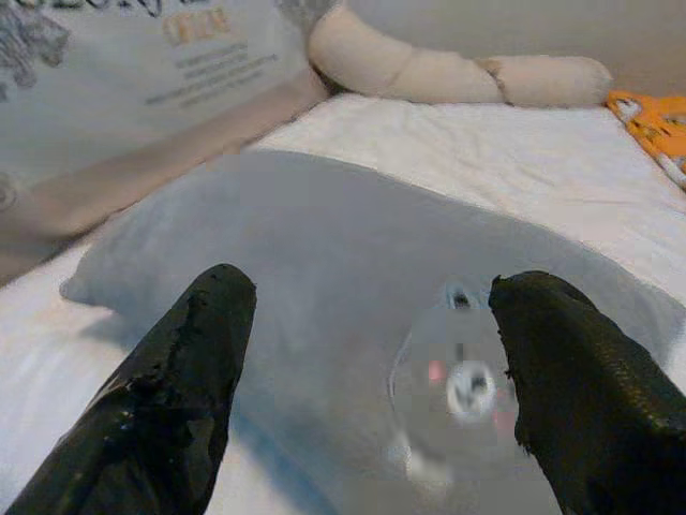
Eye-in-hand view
[request] Which of the two, the pillow at (321, 247) or pixel (508, 68), is further from the camera?
[reply] pixel (508, 68)
[request] How far is pixel (31, 411) from me, looking through this camera? Give it in metres.
[reply] around 0.328 m
[request] between pixel (398, 260) and pixel (135, 218) which is further from camera
[reply] pixel (135, 218)
[request] what depth is pixel (338, 249) at
Give it in metres.
[reply] around 0.254 m
[request] Which one is closer to the lens, pixel (173, 68) or pixel (568, 486), in this image?
[reply] pixel (568, 486)
